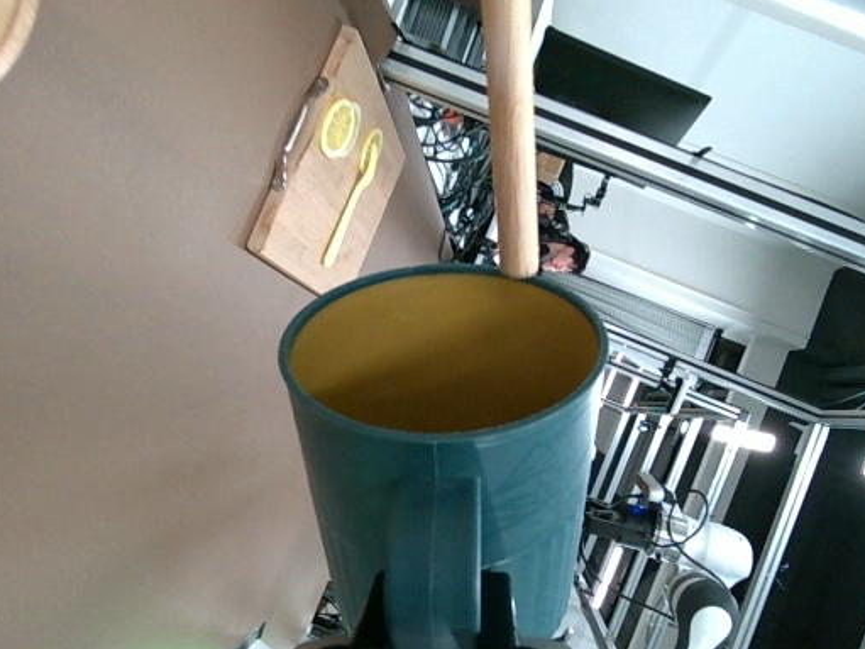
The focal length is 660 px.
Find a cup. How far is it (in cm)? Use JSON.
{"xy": [444, 438], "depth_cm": 13.4}
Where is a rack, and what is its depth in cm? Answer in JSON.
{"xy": [508, 99], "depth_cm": 14.8}
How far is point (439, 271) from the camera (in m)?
0.188
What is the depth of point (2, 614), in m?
0.474
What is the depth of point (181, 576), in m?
0.793
